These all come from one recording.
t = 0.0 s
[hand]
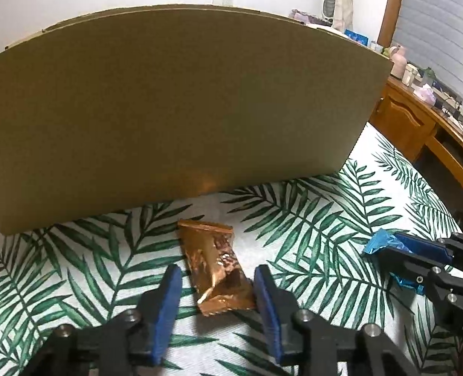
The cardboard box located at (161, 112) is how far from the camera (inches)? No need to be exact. roughly 4 inches
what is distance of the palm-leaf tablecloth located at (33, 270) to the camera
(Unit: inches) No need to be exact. roughly 4 inches
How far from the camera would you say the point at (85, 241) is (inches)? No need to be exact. roughly 5 inches
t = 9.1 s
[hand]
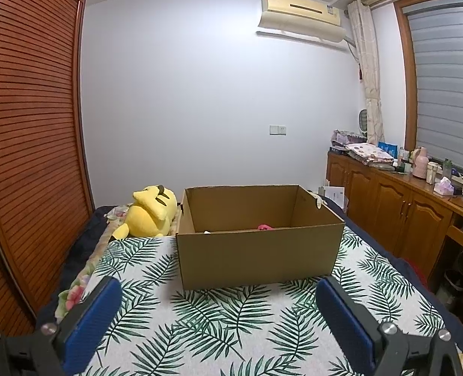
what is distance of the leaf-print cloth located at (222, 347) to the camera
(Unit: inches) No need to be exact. roughly 11 inches
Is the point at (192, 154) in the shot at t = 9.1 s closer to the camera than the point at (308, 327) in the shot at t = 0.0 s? no
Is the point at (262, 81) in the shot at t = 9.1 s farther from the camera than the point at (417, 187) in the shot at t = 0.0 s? yes
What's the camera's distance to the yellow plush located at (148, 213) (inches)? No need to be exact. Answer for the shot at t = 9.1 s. roughly 40 inches
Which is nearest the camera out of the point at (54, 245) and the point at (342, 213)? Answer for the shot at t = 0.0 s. the point at (54, 245)
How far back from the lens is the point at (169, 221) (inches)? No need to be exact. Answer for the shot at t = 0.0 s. roughly 6 inches
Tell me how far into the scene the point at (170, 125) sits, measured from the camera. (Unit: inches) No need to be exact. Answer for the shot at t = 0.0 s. roughly 4 inches
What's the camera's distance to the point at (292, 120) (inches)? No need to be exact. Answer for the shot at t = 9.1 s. roughly 87 inches
